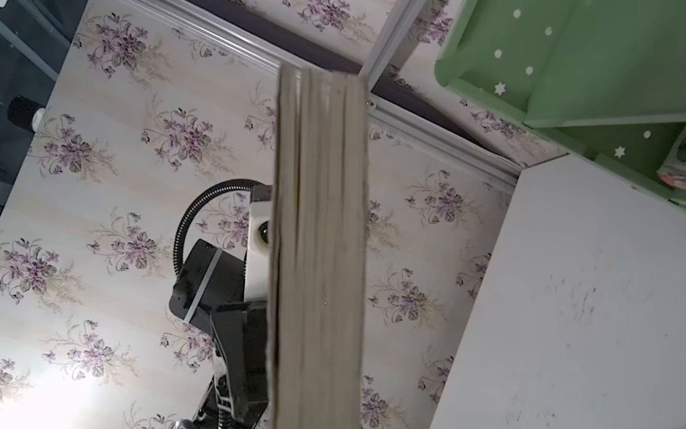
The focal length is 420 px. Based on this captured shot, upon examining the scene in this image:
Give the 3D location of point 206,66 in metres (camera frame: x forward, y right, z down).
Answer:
(0.866, -0.283, -0.277)

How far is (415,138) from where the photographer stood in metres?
0.947

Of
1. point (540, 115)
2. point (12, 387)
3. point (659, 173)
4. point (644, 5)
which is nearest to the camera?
point (644, 5)

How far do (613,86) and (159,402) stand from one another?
84.9cm

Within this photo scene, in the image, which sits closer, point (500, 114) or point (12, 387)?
point (500, 114)

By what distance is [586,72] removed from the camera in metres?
0.312

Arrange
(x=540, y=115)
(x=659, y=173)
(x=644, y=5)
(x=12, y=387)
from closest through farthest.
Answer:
(x=644, y=5)
(x=540, y=115)
(x=659, y=173)
(x=12, y=387)

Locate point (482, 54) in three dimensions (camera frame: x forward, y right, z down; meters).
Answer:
(0.366, 0.110, -0.118)

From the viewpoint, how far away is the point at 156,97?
842 mm

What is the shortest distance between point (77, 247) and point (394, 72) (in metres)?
0.716

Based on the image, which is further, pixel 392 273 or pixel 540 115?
pixel 392 273

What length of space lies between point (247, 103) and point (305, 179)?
85.6cm

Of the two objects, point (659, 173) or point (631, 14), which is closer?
point (631, 14)

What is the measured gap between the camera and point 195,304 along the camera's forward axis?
0.376 metres

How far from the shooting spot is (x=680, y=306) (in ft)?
1.572

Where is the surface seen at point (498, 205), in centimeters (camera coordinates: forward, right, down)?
(97.7, 34.1, -1.3)

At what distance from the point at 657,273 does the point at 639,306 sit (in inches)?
1.62

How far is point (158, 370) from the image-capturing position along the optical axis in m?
0.788

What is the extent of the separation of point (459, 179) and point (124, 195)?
711 millimetres

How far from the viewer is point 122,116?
0.824 m

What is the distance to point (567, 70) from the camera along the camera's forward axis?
33.8cm

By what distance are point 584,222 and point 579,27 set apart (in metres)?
0.408

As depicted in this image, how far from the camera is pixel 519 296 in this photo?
74.7cm
